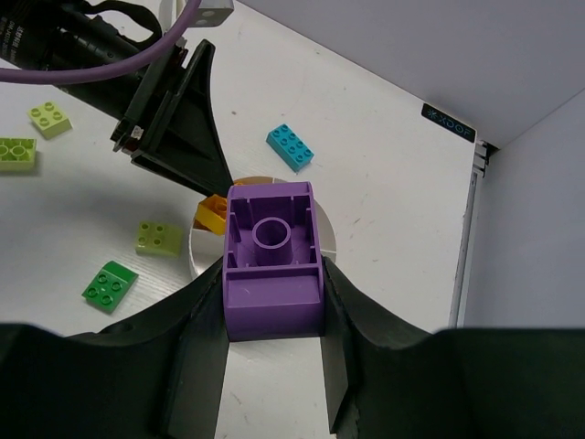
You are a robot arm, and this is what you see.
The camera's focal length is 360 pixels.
<question>Give the depth of the point at [319, 307] relative to the camera. Answer in centimetres.</question>
<answer>11.3</answer>
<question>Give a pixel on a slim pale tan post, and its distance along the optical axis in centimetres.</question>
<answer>No slim pale tan post in this image.</answer>
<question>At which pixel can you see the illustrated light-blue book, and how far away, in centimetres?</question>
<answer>Not in this picture.</answer>
<question>Locate the purple lego with one point.</question>
<answer>[272, 261]</answer>
